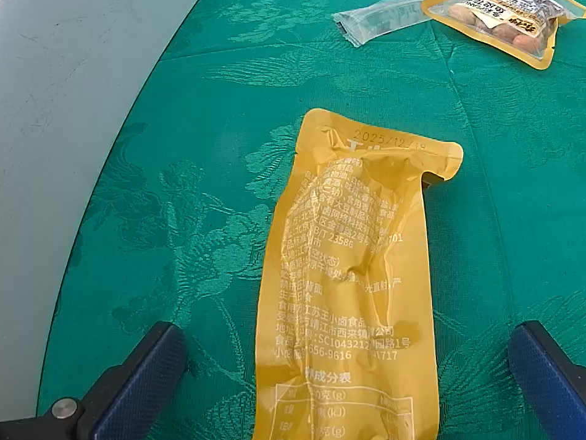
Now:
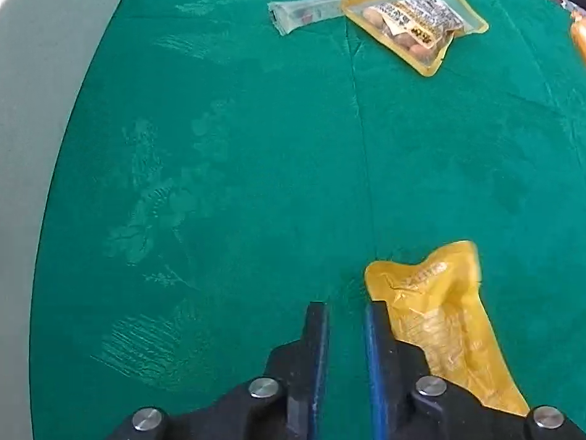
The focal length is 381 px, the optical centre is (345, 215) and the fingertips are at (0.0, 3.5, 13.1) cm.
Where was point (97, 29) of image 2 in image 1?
[142, 72]
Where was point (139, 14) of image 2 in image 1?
[190, 52]
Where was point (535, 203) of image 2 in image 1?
out of view
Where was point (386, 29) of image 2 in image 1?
[480, 24]
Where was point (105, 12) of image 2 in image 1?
[150, 53]
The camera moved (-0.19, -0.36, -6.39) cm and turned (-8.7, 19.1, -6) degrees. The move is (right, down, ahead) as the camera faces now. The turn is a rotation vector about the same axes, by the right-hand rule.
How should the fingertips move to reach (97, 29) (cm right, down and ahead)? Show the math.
Match in image 1: (142, 72)
Lens distortion: too large to triangulate
Estimated depth: about 19.5 cm
Right of the camera: about -16.8 cm
Down from the camera: about -12.6 cm
Offset = (right, down, depth) - fingertips = (-16.8, -12.6, 19.5) - (0.0, 3.5, 13.1) = (-16.8, -16.1, 6.4) cm
Is that point where the fingertips would close? no
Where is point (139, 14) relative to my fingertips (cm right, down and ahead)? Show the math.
Match in image 1: (190, 52)
Lens distortion: too large to triangulate
Estimated depth: about 22.4 cm
Right of the camera: about -15.3 cm
Down from the camera: about -15.0 cm
Offset = (right, down, depth) - fingertips = (-15.3, -15.0, 22.4) - (0.0, 3.5, 13.1) = (-15.3, -18.5, 9.3) cm
Is that point where the fingertips would close? no
